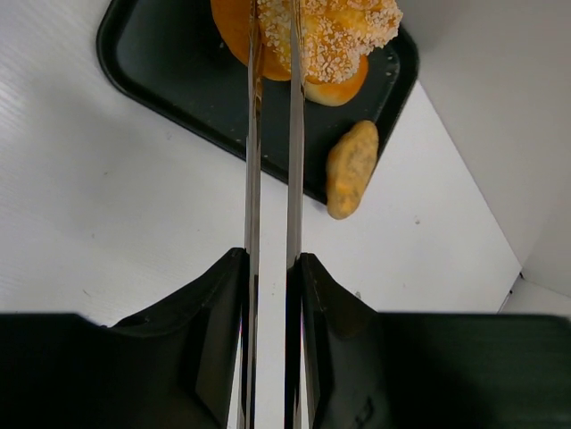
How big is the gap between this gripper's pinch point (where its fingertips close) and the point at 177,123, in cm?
21.1

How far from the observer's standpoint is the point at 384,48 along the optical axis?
44.4 centimetres

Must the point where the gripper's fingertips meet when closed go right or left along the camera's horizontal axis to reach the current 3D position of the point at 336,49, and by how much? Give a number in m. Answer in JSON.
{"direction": "right", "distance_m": 0.039}

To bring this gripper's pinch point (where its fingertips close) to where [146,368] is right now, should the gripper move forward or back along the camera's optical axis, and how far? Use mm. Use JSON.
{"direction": "back", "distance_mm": 98}

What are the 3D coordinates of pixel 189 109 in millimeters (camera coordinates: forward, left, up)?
(335, 92, 104)

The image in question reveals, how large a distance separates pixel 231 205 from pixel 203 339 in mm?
320

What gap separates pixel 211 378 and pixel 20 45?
297 mm

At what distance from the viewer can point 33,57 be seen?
0.26 m

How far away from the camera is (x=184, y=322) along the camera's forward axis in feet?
0.23

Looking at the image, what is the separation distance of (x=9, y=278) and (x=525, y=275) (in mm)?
1107

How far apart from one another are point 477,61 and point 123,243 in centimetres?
44.3

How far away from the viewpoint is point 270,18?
0.657 ft

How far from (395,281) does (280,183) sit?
0.32 m

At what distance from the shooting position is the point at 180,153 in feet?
1.12

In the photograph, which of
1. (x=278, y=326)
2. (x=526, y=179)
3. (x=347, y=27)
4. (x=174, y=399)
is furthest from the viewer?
(x=526, y=179)

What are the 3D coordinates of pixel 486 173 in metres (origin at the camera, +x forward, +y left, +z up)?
(0.615, -0.356, 0.078)

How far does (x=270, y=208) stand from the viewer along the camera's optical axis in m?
0.42

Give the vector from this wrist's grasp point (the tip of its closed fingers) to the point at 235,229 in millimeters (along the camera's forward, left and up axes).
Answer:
(252, 51, 4)

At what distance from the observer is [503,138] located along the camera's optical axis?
0.50 metres

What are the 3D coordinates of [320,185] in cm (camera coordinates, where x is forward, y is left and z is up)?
(45.0, -4.5, 4.1)

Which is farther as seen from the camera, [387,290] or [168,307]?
[387,290]

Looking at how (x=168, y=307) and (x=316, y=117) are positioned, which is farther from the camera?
(x=316, y=117)

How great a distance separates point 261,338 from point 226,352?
38.6 centimetres

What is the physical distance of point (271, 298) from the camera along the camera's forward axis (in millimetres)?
461

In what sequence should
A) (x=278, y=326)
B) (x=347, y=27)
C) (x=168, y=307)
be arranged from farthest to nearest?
(x=278, y=326) → (x=347, y=27) → (x=168, y=307)

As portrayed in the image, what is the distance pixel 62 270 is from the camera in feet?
1.02

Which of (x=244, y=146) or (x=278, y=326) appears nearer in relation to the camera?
(x=244, y=146)
